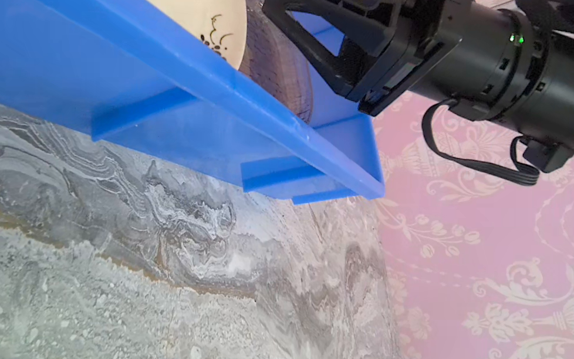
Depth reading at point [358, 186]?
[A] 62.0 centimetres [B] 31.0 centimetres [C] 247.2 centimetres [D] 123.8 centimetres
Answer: B
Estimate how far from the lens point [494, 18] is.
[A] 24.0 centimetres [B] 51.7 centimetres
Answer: A
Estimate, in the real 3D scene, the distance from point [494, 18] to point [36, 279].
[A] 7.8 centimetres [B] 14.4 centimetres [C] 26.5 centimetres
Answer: C
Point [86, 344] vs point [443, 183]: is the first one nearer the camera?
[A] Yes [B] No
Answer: A
